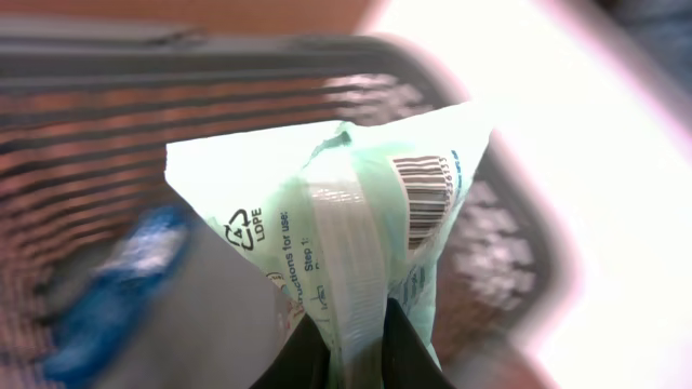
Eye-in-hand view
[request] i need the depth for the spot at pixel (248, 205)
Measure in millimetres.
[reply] About 78 millimetres
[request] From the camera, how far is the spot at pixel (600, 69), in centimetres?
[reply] About 40.7 centimetres
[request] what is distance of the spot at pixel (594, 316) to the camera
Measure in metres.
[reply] About 0.498 metres
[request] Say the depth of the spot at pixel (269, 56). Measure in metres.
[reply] About 0.287 metres
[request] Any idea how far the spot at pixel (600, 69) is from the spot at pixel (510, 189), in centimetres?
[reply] About 19.9 centimetres
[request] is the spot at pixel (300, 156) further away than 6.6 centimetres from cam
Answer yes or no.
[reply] Yes
